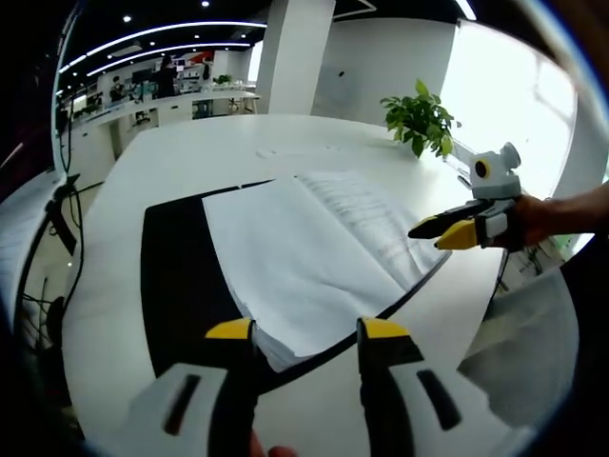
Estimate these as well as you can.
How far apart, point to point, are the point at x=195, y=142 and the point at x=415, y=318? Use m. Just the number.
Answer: 0.697
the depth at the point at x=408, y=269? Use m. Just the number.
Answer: 0.258
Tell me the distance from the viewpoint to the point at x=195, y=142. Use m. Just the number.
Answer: 0.520
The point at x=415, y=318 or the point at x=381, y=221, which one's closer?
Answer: point at x=415, y=318
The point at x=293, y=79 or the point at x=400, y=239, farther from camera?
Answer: point at x=293, y=79
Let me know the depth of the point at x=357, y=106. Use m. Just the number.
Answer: 2.623
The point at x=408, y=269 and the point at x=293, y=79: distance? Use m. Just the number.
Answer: 2.940
